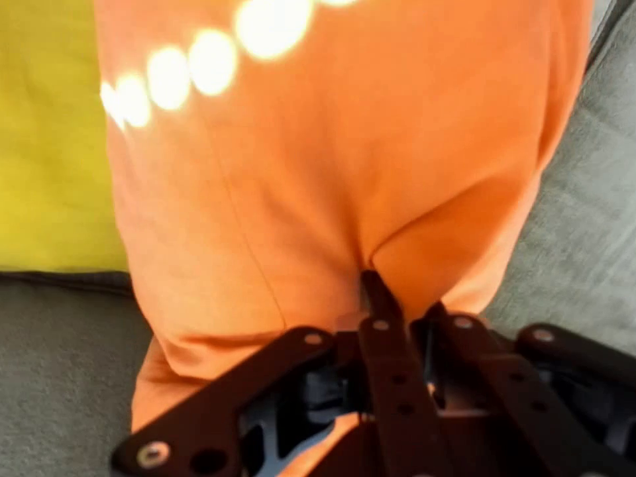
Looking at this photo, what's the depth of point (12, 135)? 293 millimeters.
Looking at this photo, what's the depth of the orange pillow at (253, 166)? 134 millimeters.
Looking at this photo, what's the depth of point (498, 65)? 120 millimeters.
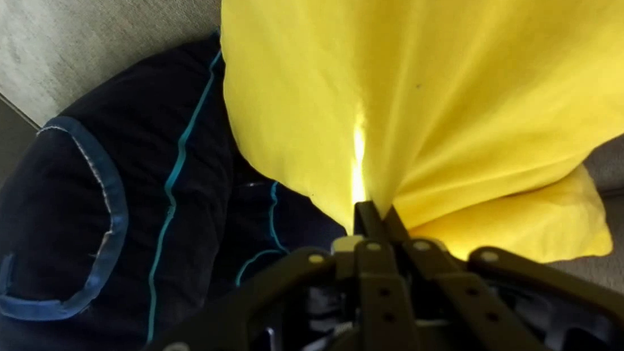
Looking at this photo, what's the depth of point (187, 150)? 414 millimeters.
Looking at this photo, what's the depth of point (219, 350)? 86 millimeters.
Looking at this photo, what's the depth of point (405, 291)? 99 millimeters.
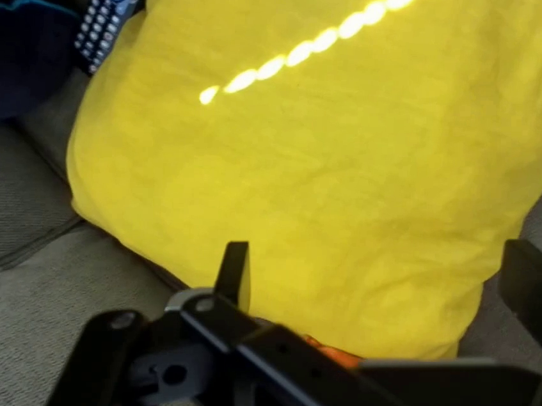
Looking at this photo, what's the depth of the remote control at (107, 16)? 475 millimeters.
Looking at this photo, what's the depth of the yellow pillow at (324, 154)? 343 millimeters.
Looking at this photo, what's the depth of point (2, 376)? 374 millimeters.
